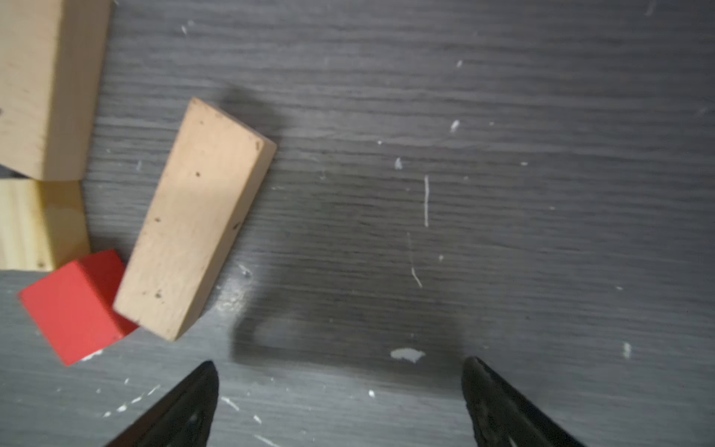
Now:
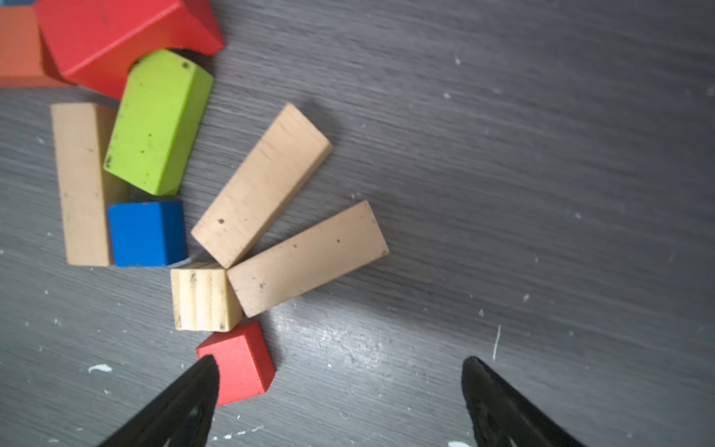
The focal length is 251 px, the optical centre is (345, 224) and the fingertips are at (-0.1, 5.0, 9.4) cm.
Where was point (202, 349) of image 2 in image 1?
[26, 293]
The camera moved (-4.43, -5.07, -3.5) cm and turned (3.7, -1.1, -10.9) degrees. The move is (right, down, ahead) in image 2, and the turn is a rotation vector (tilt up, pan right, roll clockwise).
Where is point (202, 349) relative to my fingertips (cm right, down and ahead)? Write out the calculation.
Match in image 1: (26, 293)
Lens distortion: small
Without the rotation = (26, 293) rotated by (-3.7, 1.1, 10.9) degrees = (26, 248)
Parallax in x = 26 − 202 = -176 px
Pixels from centre = 26 − 345 = -319 px
Depth = (focal length × move right − pixels from centre × move ahead) / parallax = (251 × (-4.43) − (-319) × (-3.5)) / (-176) = (-1111.93 − 1116.5) / (-176) = -2228.43 / (-176) = 12.7 cm
Right of the camera ≈ -7.2 cm
Down from the camera ≈ 6.0 cm
From the fingertips = (right, down, depth) − fingertips = (-7.2, 6.0, 12.7) − (-0.1, 5.0, 9.4) = (-7.1, 1.0, 3.3) cm
Would the fingertips close on that exact spot? no
